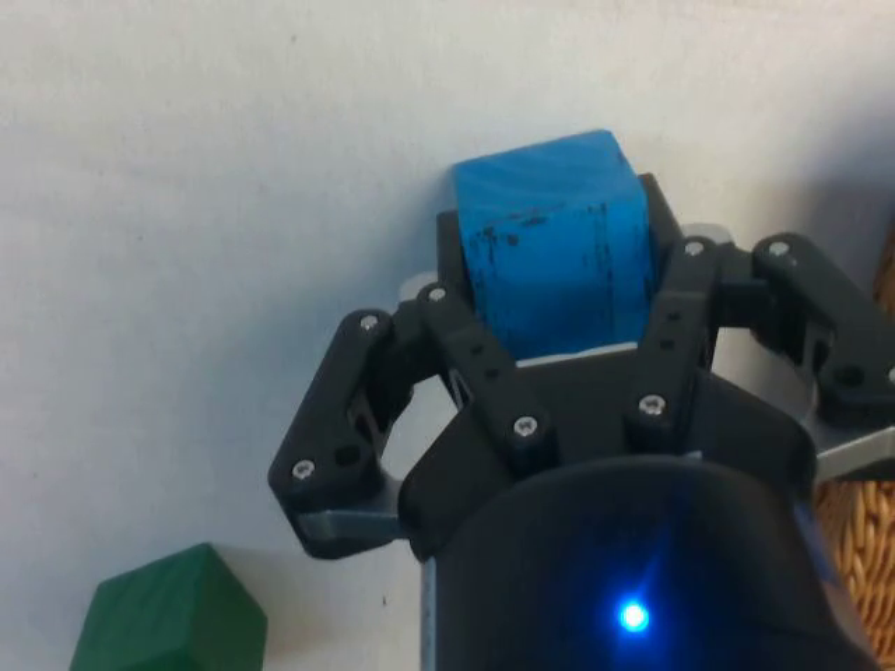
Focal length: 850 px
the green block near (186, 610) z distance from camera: 30.8 cm
